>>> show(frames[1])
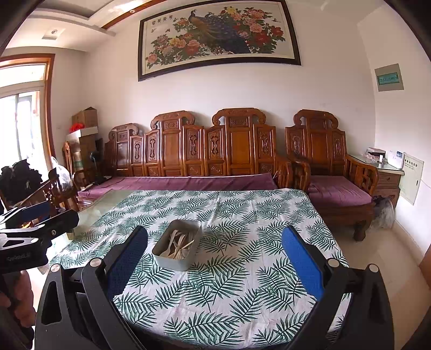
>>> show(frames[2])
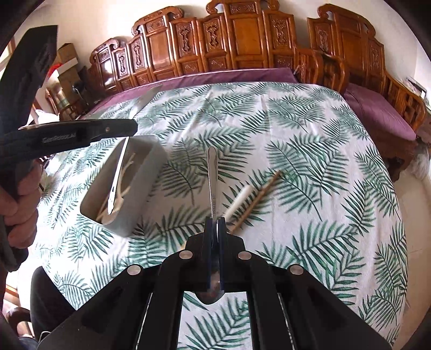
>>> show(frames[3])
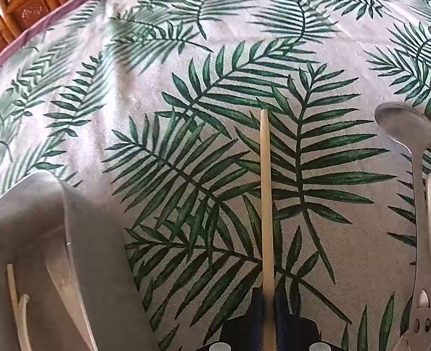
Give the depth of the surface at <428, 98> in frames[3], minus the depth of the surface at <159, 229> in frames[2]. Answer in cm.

-10 cm

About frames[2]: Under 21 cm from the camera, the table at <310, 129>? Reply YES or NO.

NO

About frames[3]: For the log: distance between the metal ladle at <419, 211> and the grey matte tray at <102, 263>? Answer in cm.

16 cm

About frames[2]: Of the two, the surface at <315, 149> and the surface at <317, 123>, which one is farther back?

the surface at <317, 123>

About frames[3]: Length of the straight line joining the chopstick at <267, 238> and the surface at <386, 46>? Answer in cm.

20 cm

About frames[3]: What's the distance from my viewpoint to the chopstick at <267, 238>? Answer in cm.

13 cm

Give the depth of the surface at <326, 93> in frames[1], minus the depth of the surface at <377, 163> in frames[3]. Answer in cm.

111 cm

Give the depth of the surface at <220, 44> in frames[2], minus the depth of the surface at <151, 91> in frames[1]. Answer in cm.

-70 cm

